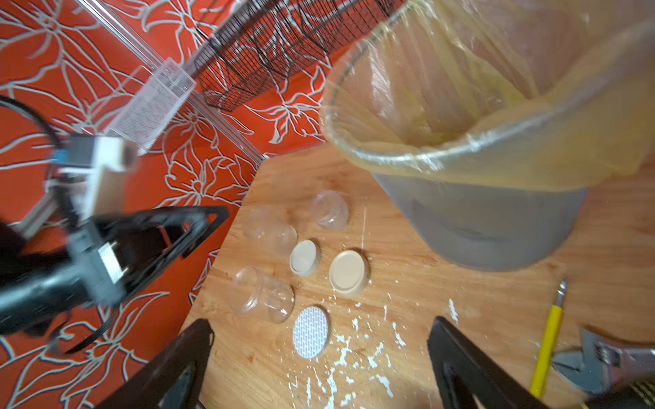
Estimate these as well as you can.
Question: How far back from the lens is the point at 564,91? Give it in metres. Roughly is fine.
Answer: 0.12 metres

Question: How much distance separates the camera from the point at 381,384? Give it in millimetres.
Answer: 343 millimetres

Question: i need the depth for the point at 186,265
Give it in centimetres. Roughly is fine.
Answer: 78 centimetres

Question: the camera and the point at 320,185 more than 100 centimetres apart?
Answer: nope

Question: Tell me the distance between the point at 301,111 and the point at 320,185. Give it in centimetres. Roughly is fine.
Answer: 24 centimetres

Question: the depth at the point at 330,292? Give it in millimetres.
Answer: 477 millimetres

